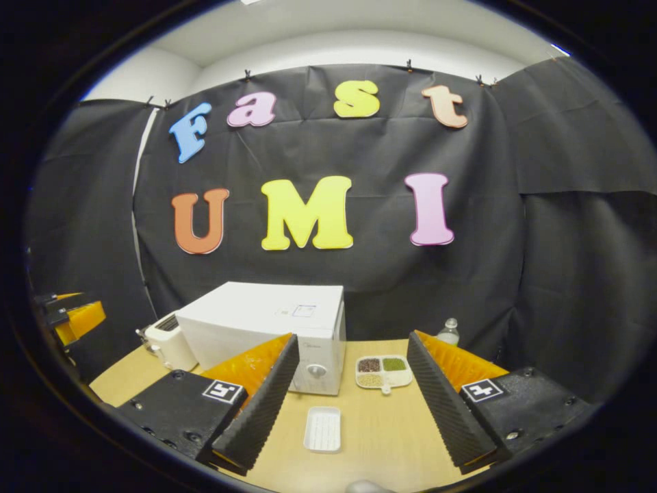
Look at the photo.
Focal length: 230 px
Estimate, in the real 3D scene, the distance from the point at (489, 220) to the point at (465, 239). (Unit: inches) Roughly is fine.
6 inches

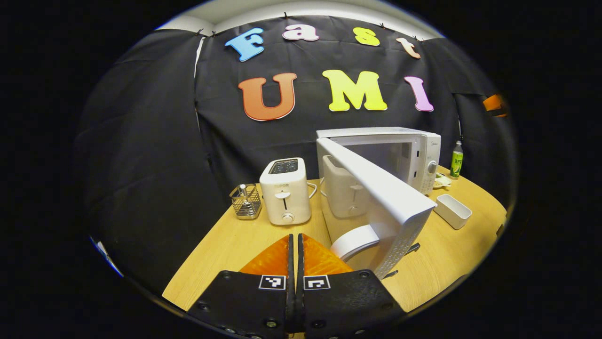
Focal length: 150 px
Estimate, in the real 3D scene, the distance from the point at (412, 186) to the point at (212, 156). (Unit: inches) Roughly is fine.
35 inches

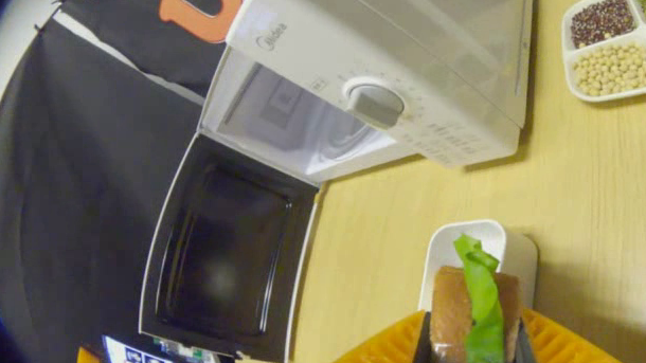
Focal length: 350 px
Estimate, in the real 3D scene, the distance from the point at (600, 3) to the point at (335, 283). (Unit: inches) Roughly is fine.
19 inches

